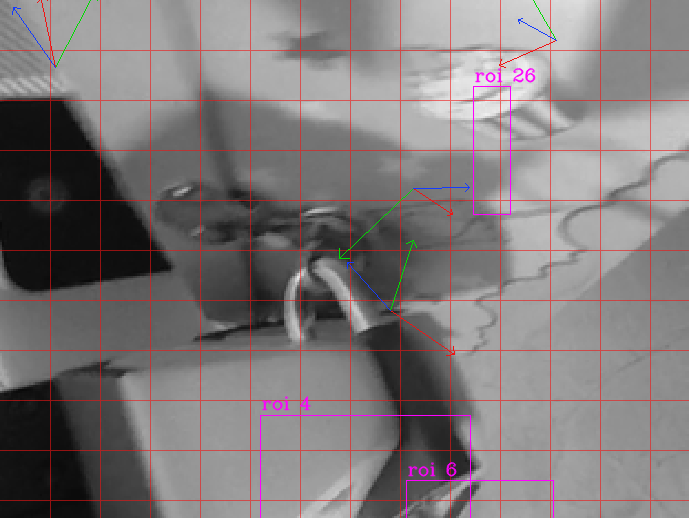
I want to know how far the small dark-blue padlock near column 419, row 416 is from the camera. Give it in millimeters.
Depth: 103 mm.
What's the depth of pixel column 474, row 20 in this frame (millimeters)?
Pixel column 474, row 20 sits about 70 mm away.
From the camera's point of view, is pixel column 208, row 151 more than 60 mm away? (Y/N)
Y
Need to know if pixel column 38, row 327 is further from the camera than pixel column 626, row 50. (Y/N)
Y
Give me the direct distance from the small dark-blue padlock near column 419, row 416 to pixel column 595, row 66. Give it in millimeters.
About 51 mm apart.
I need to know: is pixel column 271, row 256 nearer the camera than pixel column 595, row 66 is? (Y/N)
N
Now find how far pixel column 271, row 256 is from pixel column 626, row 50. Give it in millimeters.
roughly 77 mm
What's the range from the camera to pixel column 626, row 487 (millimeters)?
I'd say 229 mm.
